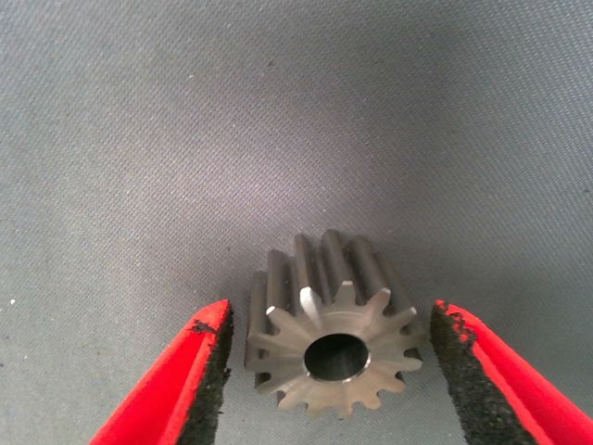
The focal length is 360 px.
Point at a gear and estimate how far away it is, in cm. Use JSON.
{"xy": [309, 338], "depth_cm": 8.0}
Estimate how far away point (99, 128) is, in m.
0.081
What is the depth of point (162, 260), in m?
0.096
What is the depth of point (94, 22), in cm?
7.3
